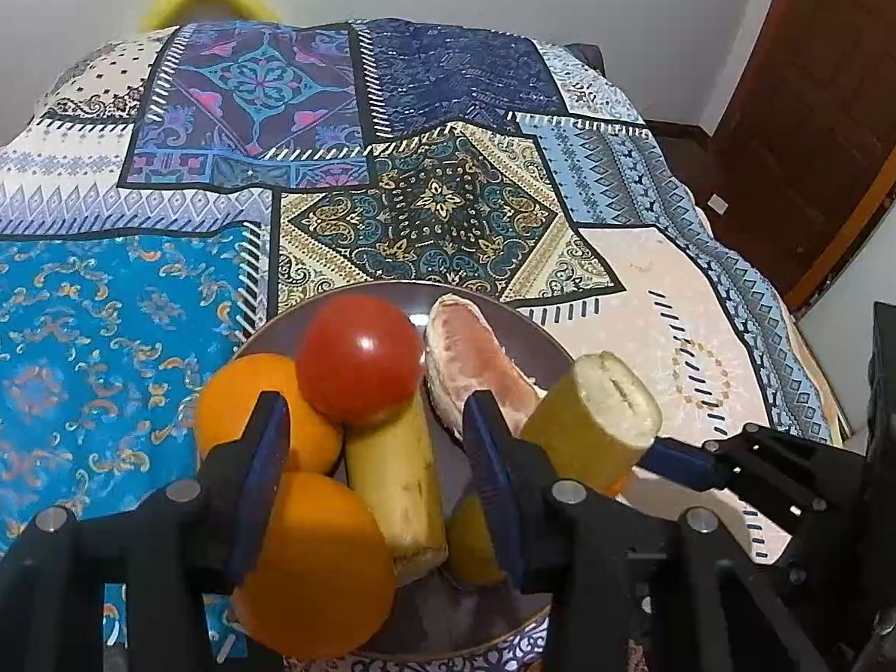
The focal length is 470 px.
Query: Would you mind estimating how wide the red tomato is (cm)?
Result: ~4.8cm
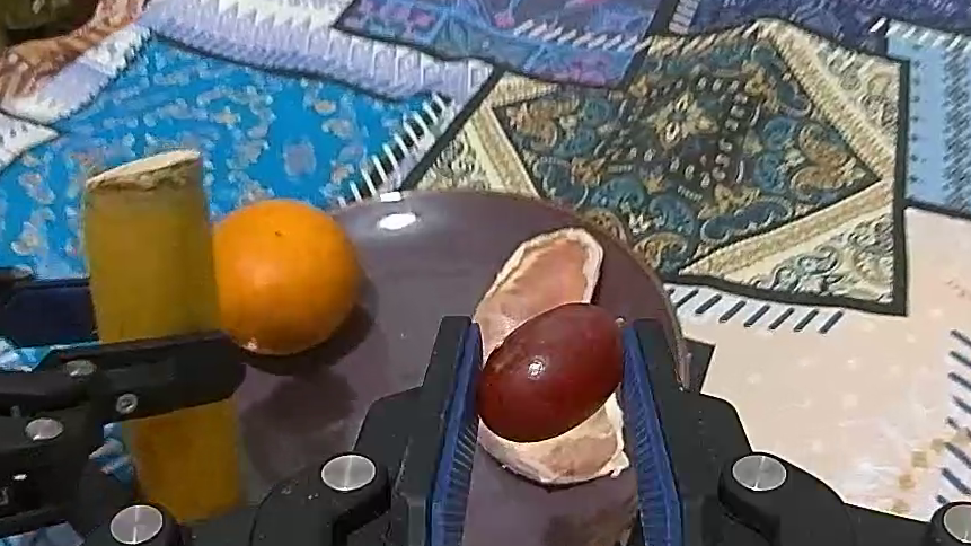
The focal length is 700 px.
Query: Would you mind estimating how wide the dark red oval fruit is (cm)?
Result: ~1.9cm
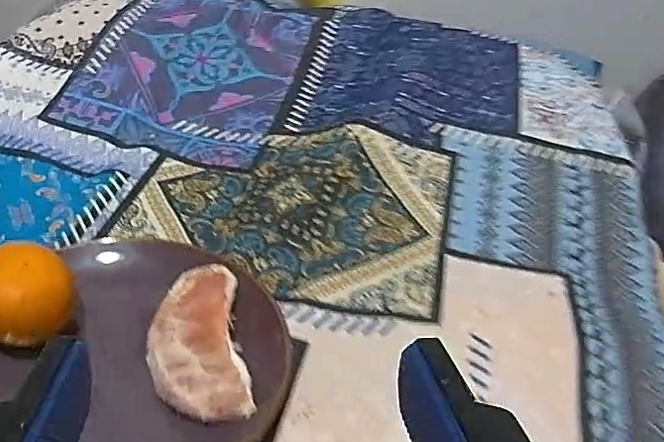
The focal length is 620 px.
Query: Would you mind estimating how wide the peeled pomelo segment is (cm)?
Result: ~4.5cm
